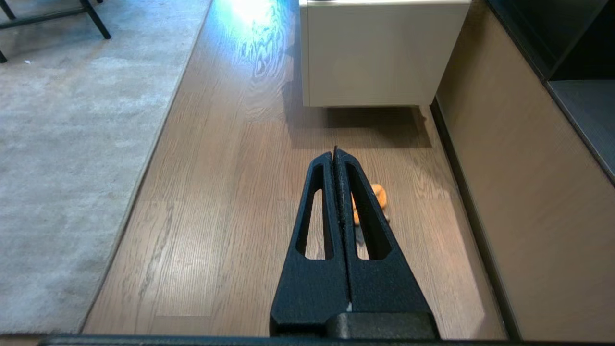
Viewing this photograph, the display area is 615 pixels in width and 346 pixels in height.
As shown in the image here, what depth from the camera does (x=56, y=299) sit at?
69.5 cm

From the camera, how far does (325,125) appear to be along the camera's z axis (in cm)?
103.4

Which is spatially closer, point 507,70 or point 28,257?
point 507,70

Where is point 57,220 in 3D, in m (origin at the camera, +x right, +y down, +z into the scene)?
(-0.674, 0.137, 0.827)

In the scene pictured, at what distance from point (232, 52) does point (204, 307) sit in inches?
39.66

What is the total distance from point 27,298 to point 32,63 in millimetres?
1035

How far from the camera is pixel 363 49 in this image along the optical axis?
0.777 metres

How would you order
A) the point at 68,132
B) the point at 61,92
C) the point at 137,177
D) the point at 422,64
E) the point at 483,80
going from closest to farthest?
the point at 483,80 → the point at 422,64 → the point at 137,177 → the point at 68,132 → the point at 61,92

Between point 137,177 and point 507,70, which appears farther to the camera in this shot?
point 137,177

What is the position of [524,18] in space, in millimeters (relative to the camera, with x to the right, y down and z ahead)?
(443, -307, 613)

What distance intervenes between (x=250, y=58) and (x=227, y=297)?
0.936 m

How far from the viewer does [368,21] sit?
72.2 centimetres

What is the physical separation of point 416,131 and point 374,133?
5.55 inches

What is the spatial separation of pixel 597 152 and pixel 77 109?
1.416 meters

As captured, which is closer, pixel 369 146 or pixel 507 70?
pixel 507 70

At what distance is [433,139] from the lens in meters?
0.993

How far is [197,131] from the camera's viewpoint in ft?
3.349

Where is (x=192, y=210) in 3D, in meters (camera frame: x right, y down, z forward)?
(-0.311, 0.109, 0.843)

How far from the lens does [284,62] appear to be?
1249 millimetres

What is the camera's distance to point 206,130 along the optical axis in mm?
1023

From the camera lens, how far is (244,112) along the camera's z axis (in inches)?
42.25

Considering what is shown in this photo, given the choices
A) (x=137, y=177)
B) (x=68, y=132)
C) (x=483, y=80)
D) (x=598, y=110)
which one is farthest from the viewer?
(x=68, y=132)

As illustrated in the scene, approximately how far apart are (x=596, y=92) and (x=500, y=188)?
244 millimetres
